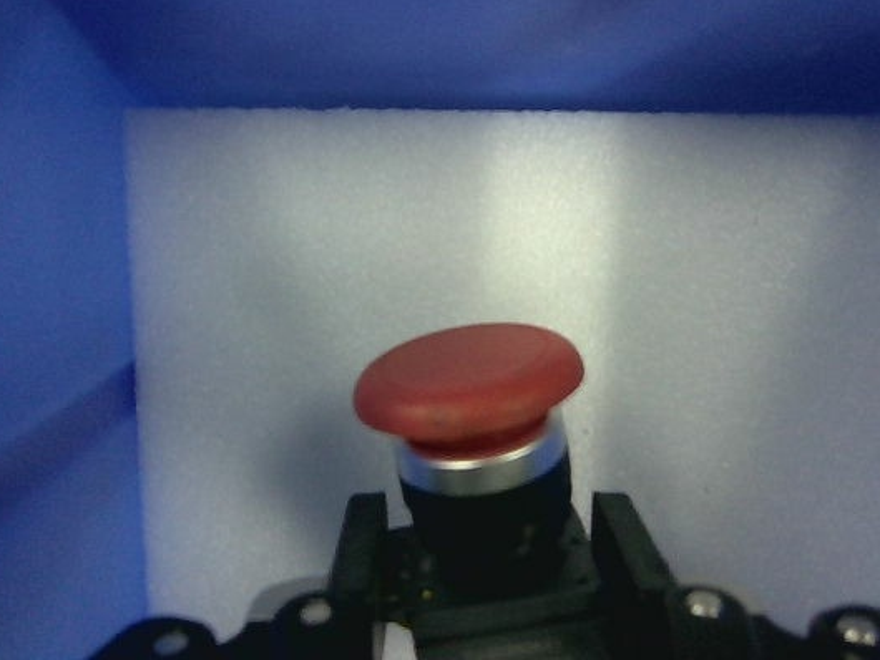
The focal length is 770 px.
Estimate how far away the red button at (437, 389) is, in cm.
13.8
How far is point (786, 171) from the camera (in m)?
0.158
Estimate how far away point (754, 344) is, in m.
0.162
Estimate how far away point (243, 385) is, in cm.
16.5
